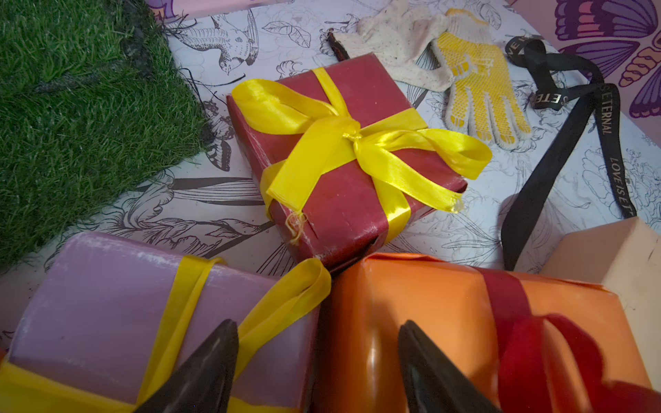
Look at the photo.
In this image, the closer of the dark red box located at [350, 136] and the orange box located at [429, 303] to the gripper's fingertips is the orange box.
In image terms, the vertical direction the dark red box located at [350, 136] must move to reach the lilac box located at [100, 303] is down.
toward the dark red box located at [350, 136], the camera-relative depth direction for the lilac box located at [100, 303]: farther
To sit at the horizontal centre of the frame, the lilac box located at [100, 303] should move right.
